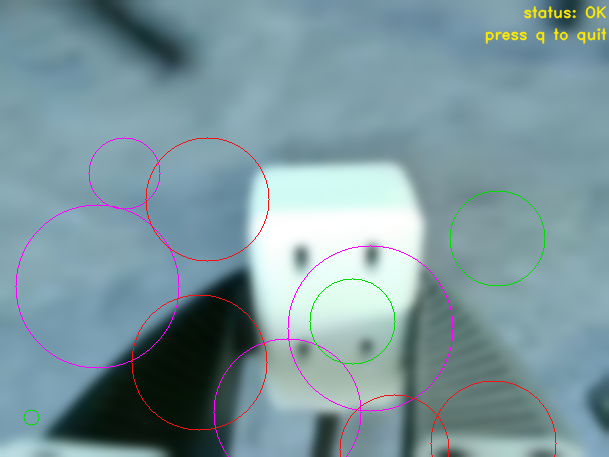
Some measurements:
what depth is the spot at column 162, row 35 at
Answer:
11 centimetres.
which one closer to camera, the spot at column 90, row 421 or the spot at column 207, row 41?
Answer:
The spot at column 90, row 421.
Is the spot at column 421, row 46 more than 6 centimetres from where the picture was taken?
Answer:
Yes.
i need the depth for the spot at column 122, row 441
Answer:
8 centimetres.
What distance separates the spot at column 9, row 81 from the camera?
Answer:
10 centimetres.
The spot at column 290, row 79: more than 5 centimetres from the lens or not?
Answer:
Yes.
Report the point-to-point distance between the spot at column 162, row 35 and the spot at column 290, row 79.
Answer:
3 centimetres.
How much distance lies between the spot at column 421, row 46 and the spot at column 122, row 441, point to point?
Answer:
9 centimetres.
